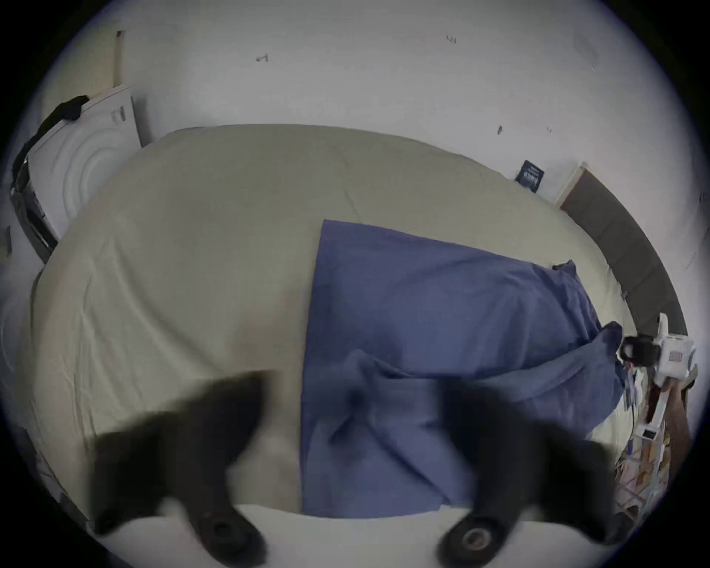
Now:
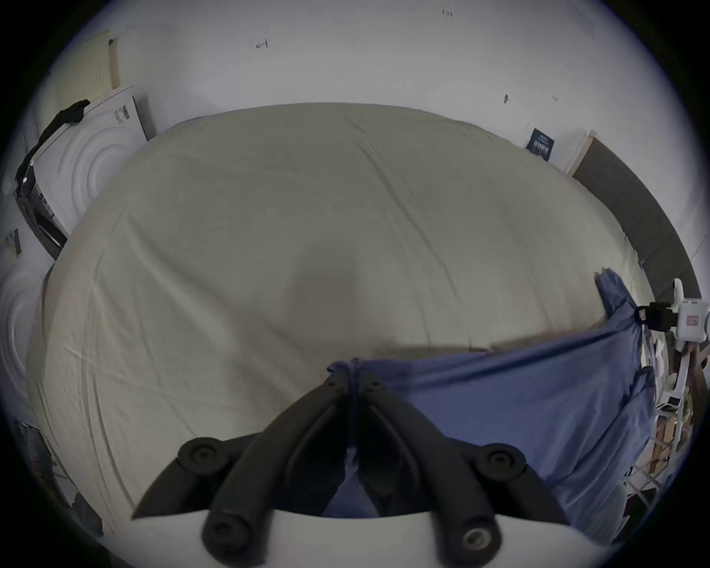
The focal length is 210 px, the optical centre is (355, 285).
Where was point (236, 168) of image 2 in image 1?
[219, 204]
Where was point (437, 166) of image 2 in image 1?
[421, 213]
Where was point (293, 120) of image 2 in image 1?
[282, 146]
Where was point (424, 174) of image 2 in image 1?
[406, 224]
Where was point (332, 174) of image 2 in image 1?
[312, 224]
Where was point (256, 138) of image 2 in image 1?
[243, 167]
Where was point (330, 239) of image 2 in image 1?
[303, 304]
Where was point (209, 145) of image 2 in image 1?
[197, 167]
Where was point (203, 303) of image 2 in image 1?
[186, 359]
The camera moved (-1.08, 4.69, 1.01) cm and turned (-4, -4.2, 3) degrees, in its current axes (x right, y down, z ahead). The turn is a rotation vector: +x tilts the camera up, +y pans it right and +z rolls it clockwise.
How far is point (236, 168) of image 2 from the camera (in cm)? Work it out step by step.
Same point in image 1: (219, 204)
Lens distortion: too large to triangulate
Estimated depth: about 24.5 cm
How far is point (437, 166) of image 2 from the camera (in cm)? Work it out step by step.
Same point in image 1: (421, 213)
Lens distortion: too large to triangulate
Estimated depth: about 28.5 cm
